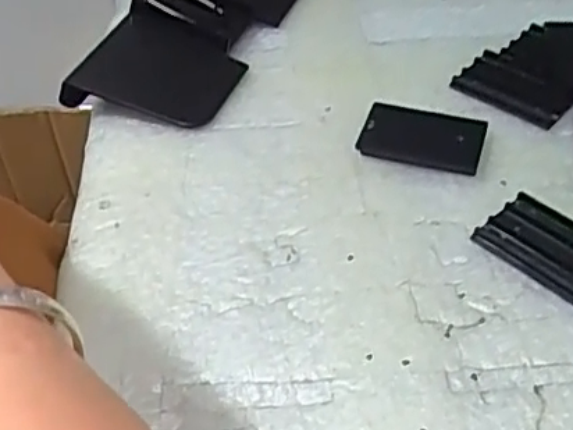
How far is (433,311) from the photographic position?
29.6 centimetres

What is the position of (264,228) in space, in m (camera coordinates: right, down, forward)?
(-0.009, 0.006, 0.328)

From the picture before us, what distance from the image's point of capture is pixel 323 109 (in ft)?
1.269

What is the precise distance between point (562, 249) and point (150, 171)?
0.179 m

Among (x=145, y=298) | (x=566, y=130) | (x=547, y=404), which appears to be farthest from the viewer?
(x=566, y=130)

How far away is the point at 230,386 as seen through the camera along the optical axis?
0.910 feet

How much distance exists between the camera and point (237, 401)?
274 millimetres

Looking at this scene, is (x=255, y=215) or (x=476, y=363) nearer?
(x=476, y=363)

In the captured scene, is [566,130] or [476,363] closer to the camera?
[476,363]

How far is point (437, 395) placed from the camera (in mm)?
271

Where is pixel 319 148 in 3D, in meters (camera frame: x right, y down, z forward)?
(0.015, -0.031, 0.364)

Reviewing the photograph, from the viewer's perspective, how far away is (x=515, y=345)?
28.4cm

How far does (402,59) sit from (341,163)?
0.091 metres

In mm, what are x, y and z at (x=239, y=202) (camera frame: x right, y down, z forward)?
(-20, -5, 337)

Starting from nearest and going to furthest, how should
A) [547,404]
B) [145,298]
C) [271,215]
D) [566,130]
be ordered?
[547,404], [145,298], [271,215], [566,130]

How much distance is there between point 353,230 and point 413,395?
3.17 inches

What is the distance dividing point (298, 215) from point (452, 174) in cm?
7.3

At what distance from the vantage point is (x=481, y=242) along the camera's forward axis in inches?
12.61

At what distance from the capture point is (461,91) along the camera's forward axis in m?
0.395

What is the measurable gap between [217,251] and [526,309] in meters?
0.123

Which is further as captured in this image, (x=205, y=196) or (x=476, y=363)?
(x=205, y=196)

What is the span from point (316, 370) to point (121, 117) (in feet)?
0.563

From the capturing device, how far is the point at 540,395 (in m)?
0.270
